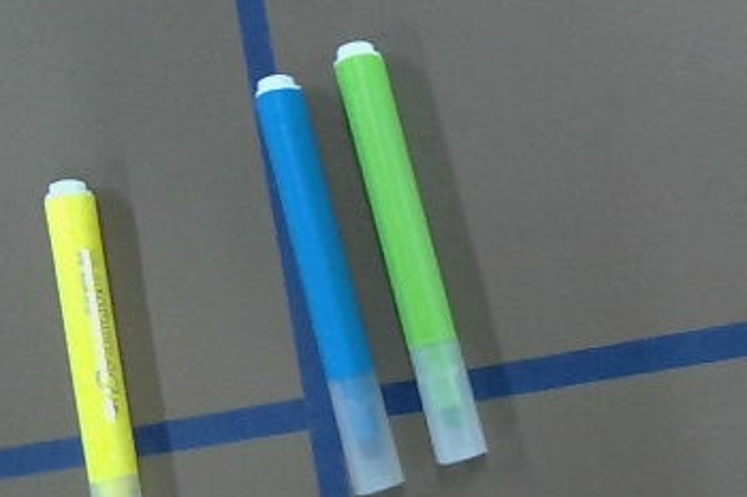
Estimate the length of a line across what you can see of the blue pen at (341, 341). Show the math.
Physical span ≈ 13.2 cm
Edges: (273, 75), (379, 488)
Apparent span = √((379 − 273)² + (488 − 75)²) = 426 px
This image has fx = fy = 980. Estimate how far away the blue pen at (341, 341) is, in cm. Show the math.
Depth = focal length × physical span ÷ apparent span = 980 × 13.2 ÷ 426 = 30.4 cm
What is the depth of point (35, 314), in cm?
33.4
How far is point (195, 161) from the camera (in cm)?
32.8
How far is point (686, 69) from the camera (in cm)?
29.9
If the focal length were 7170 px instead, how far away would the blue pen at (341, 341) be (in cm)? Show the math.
Depth = focal length × physical span ÷ apparent span = 7170 × 13.2 ÷ 426 = 222.2 cm
